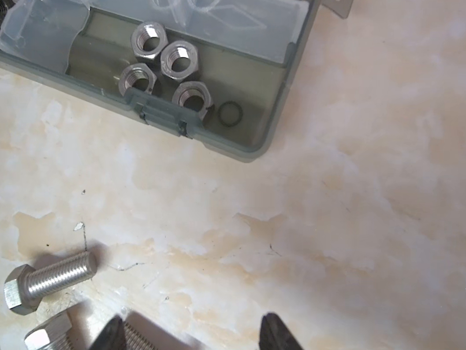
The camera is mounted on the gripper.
Suppose a half-photo thumbnail must include the silver screw at 29,284. Which half, left or right, should it show?

Left.

If the silver nut at 149,39 is handed over to where the silver screw at 29,284 sits, which way does it travel in the image, right or left?

Left.

